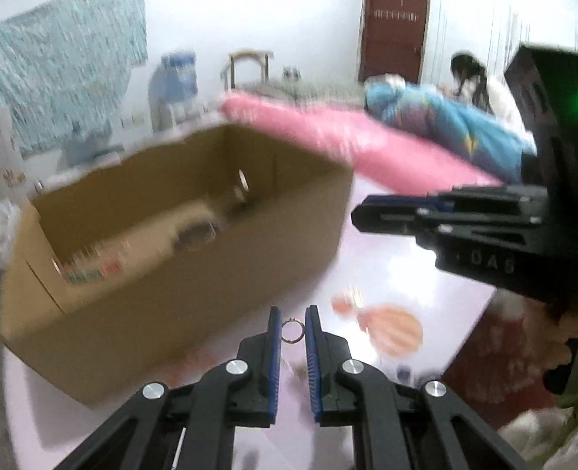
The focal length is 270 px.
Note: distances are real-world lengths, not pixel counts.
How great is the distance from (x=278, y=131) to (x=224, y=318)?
0.501m

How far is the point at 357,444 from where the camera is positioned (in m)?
0.053

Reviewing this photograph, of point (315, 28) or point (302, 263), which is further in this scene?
point (315, 28)

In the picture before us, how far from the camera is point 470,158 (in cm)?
52.2

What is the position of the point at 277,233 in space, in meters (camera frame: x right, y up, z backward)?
(-0.009, 0.001, -0.196)

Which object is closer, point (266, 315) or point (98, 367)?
point (98, 367)

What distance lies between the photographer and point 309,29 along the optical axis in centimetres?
201.7

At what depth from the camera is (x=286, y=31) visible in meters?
1.901

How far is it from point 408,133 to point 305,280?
0.569m

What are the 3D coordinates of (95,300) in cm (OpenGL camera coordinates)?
(-10.5, -3.3, -11.4)

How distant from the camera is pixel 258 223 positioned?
0.577 feet

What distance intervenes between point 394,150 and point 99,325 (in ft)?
1.726

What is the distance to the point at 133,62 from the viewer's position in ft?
4.348

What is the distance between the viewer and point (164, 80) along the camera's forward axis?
1495 mm

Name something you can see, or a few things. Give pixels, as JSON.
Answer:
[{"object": "cardboard box", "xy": [185, 238]}, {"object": "silver ring", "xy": [292, 331]}]

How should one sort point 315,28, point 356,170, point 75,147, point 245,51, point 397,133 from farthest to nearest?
point 315,28 > point 245,51 > point 75,147 > point 397,133 > point 356,170

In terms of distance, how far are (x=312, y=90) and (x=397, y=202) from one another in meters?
0.756

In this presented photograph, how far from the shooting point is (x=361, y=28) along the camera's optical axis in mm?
2304
